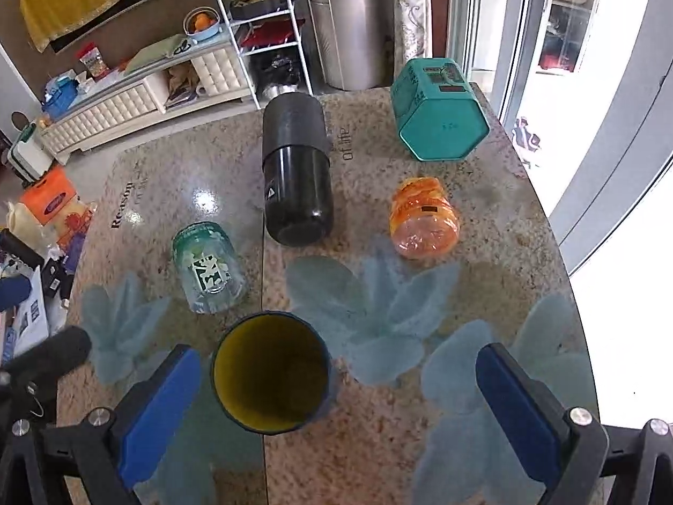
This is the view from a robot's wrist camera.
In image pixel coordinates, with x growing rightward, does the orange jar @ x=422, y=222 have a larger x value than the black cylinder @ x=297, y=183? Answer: yes
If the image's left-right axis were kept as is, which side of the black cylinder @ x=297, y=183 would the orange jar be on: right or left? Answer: right
